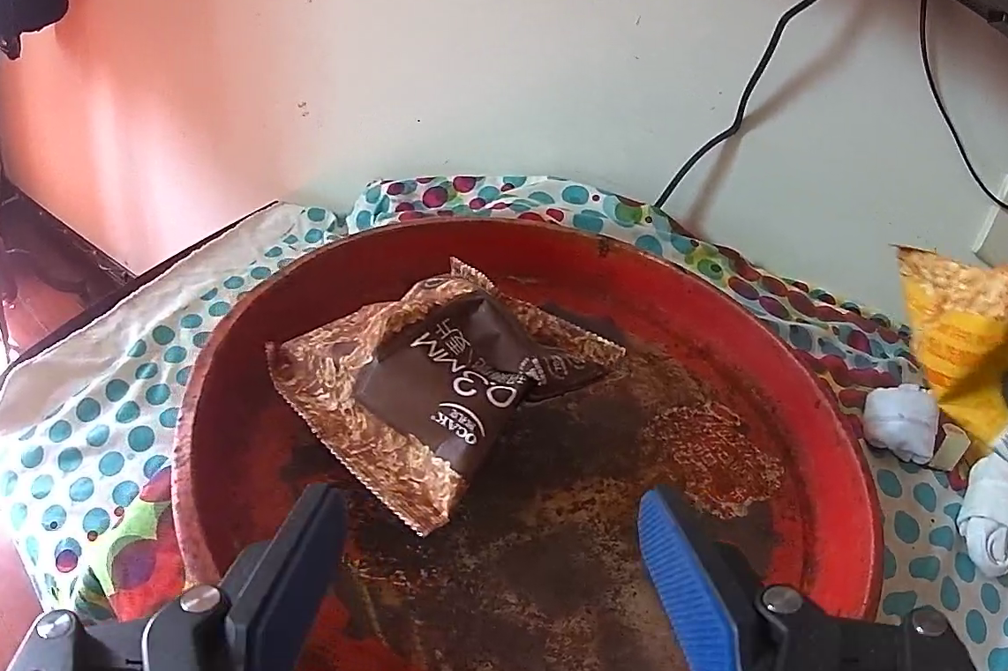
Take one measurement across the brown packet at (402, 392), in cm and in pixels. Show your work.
True size ≈ 9.6 cm
Opposite edges: (335, 455), (505, 296)
Size in pixels = √((505 - 335)² + (455 - 296)²) = 233 px
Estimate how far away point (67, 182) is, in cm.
107.9
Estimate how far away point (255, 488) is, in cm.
21.0
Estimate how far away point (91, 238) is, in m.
1.138
